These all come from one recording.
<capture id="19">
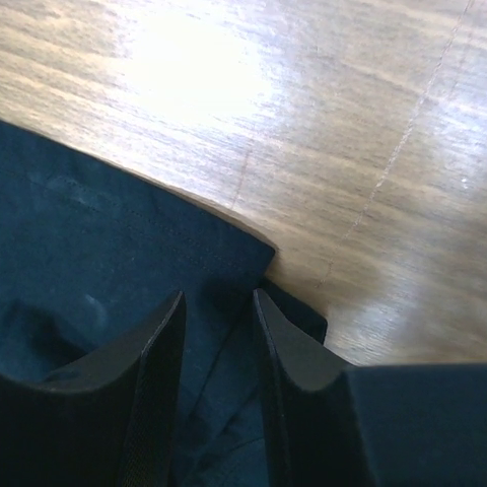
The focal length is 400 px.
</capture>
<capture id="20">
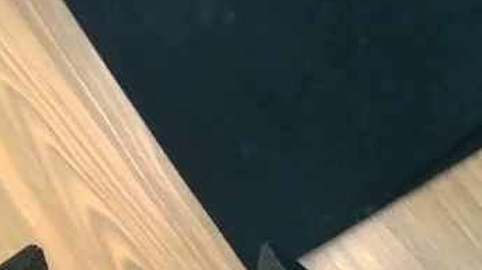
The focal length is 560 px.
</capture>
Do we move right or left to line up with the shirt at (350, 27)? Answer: The shirt at (350, 27) lies to the gripper's right.
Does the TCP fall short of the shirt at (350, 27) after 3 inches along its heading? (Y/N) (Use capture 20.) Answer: Y
